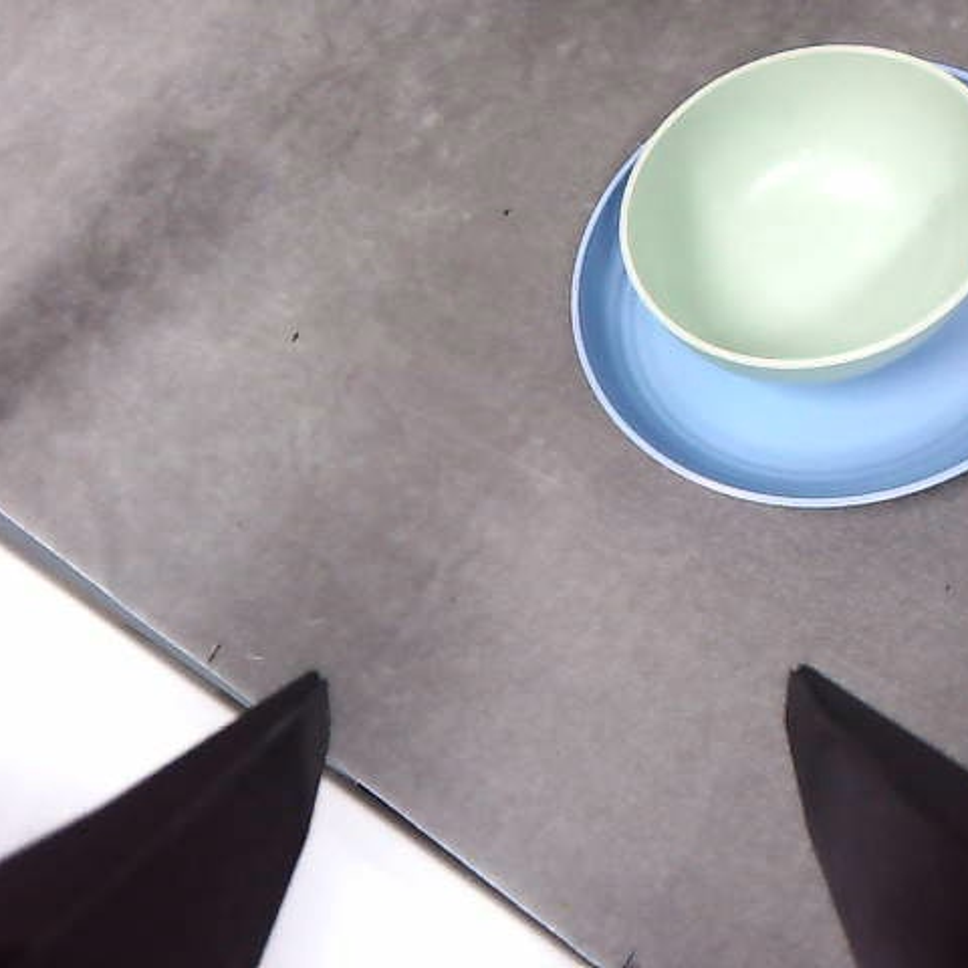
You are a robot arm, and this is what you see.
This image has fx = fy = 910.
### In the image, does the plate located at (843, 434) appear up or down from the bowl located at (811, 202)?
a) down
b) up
a

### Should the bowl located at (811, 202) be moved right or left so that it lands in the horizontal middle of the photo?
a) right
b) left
b

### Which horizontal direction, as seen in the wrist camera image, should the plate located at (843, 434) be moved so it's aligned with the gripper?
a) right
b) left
b

